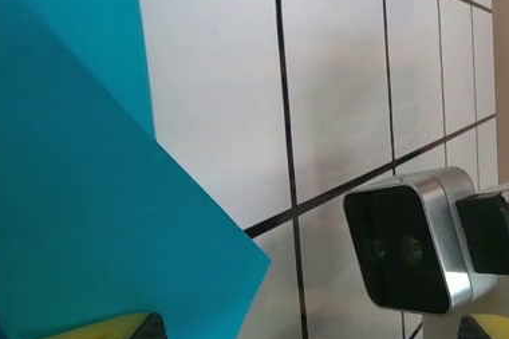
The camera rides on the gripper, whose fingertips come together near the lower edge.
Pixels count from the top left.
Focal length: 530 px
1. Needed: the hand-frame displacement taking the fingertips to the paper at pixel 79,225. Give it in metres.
0.039 m to the left, 0.022 m up and 0.003 m forward.
